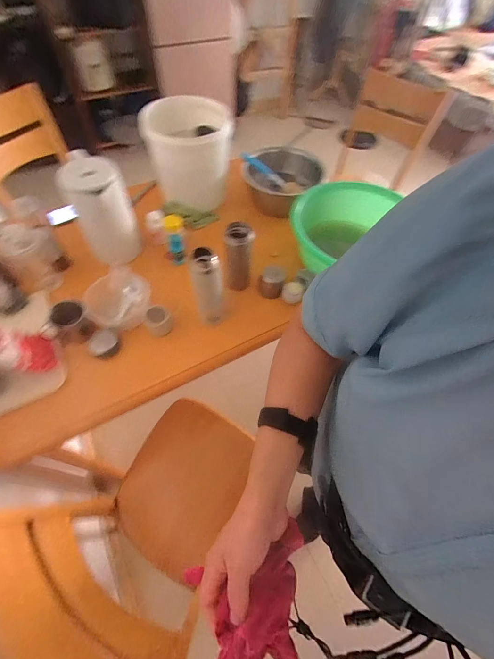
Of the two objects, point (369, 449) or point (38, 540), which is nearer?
point (369, 449)

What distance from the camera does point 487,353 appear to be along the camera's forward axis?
171mm

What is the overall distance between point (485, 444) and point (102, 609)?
659 mm

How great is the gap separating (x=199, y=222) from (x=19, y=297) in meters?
0.560

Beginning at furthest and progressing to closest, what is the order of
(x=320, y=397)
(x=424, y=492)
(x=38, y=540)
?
(x=38, y=540) > (x=320, y=397) > (x=424, y=492)

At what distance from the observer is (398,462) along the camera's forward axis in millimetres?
241

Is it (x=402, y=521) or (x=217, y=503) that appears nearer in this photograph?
(x=402, y=521)

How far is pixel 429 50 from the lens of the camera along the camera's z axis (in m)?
2.001

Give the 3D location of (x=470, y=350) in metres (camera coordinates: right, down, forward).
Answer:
(0.132, 0.012, 0.176)

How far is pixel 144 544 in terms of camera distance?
867 mm

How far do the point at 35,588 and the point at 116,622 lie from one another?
157mm

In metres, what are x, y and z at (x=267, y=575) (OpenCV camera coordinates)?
(0.020, 0.253, 0.302)

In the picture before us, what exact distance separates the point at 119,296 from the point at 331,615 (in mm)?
1226

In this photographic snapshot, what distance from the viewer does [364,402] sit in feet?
0.822

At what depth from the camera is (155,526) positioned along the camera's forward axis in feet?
2.936

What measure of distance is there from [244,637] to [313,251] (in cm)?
70.3

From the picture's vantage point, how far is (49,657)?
38.1 cm

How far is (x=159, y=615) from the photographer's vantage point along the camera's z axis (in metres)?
0.954

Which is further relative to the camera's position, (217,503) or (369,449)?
(217,503)

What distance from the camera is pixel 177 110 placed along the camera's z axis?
36.36 inches

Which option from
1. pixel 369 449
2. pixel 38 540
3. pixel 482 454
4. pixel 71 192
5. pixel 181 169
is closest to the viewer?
pixel 482 454

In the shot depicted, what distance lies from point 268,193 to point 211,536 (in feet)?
3.625

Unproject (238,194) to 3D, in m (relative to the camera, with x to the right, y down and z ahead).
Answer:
(-0.028, -0.429, 0.935)
